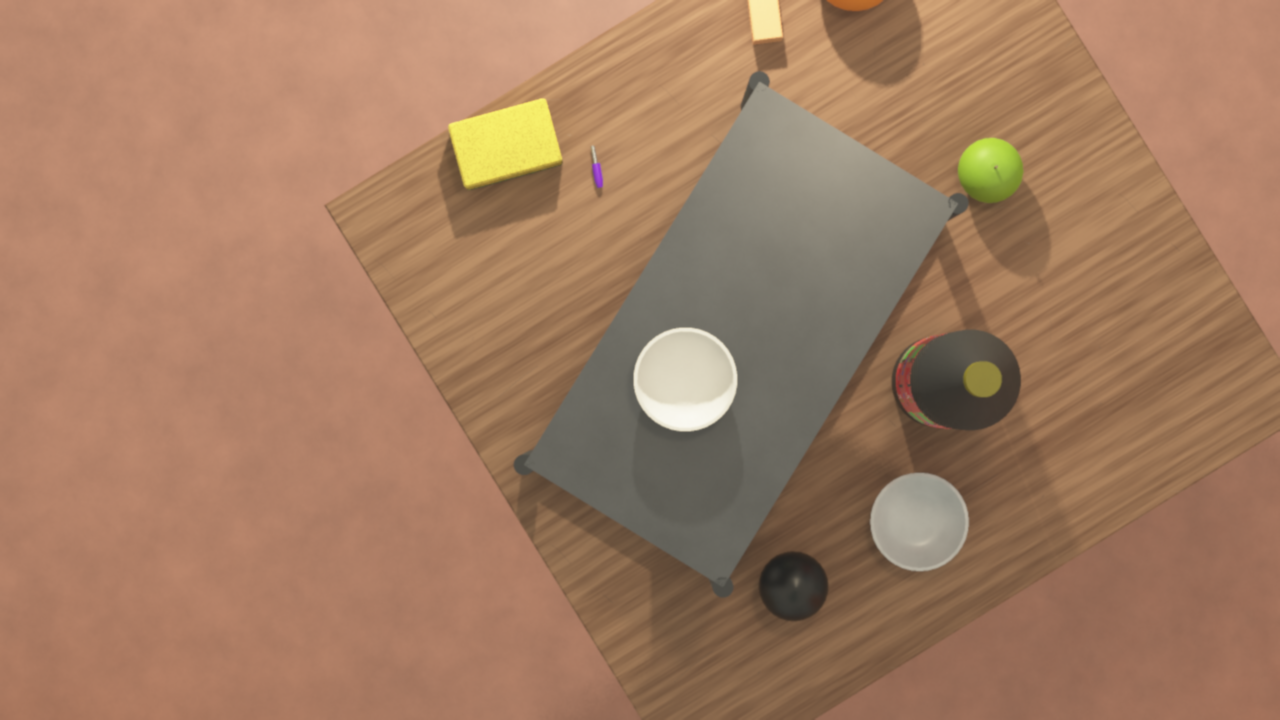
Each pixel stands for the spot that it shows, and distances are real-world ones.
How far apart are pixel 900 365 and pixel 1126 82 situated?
3.257 ft

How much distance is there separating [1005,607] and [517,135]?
3.706 feet

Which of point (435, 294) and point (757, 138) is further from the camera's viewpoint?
point (435, 294)

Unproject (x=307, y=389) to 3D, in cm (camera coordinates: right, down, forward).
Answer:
(-43.1, 3.8, 305.3)

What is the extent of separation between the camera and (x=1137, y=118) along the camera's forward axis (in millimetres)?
3059

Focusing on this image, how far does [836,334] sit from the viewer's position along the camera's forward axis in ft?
6.89

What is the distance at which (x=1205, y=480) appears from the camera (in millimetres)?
3052

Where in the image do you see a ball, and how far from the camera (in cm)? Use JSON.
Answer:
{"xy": [793, 586], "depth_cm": 220.8}

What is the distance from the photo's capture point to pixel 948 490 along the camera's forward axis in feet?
7.39

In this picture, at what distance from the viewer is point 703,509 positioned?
6.884 ft

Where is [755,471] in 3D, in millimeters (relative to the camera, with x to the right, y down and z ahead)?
(103, 99, 2099)

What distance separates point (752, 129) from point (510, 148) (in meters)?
0.27

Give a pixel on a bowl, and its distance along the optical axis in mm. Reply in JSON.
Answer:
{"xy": [685, 379], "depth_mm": 2096}

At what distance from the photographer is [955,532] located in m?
2.26

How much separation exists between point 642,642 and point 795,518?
0.624 feet

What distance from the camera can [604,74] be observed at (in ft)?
7.49

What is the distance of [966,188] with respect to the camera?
2.25m

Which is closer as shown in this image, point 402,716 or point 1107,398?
point 1107,398

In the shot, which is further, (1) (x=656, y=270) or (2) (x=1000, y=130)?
(2) (x=1000, y=130)
